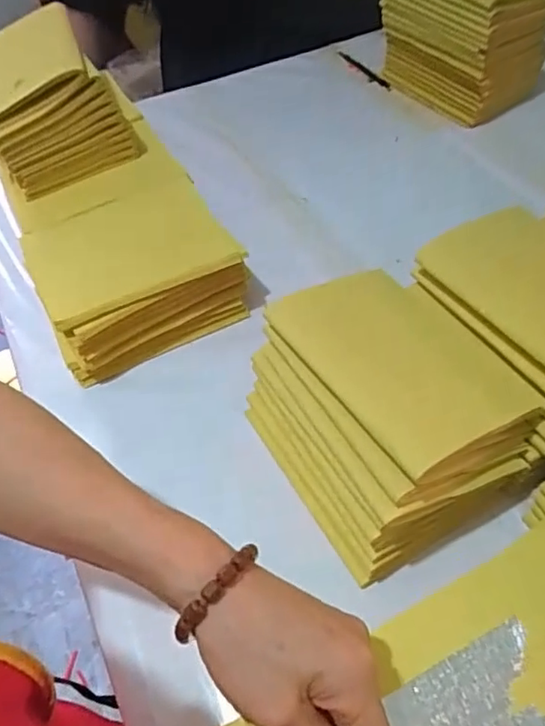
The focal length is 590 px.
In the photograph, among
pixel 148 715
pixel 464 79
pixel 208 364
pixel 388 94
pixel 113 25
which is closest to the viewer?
pixel 148 715

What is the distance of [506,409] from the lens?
1.186ft

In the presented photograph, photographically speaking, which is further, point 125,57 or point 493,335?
point 125,57

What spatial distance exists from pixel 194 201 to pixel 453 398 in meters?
0.32

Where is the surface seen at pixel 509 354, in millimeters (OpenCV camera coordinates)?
(157, -6, 387)

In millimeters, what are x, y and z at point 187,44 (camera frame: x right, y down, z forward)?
(-186, -700, 1270)

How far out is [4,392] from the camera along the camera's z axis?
0.31 meters

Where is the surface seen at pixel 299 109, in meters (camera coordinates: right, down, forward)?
(0.033, -0.308, 0.701)

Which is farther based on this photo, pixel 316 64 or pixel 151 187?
pixel 316 64

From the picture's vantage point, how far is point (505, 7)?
1.976 ft

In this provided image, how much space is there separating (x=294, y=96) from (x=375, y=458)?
1.760 feet

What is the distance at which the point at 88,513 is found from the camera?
274mm

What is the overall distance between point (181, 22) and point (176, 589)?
4.084ft

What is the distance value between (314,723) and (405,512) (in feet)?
0.41

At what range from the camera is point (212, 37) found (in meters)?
1.20

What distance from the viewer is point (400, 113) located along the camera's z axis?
0.73 meters

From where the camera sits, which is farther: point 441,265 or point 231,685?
point 441,265

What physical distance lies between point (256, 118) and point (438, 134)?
0.22m

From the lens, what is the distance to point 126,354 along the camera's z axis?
502 millimetres

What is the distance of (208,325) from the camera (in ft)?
1.76

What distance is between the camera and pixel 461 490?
363mm

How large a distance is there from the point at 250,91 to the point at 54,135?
0.31 metres

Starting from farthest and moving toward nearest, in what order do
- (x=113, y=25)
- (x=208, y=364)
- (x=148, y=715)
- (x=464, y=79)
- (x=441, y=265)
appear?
(x=113, y=25) > (x=464, y=79) > (x=208, y=364) > (x=441, y=265) > (x=148, y=715)
